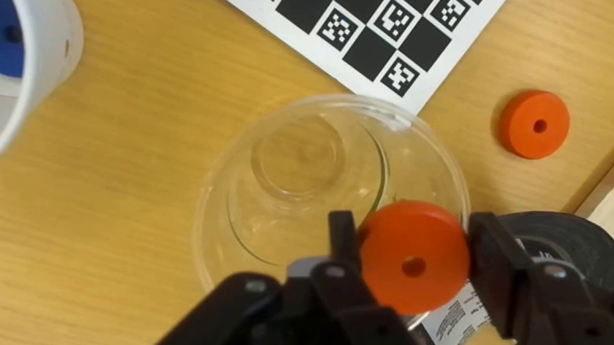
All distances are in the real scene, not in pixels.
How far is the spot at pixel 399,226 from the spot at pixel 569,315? Approx. 7.3 cm
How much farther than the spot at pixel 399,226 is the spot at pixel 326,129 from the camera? Approx. 9.7 cm
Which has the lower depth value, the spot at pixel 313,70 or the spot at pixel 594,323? The spot at pixel 594,323
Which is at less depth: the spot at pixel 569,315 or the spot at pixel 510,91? The spot at pixel 569,315
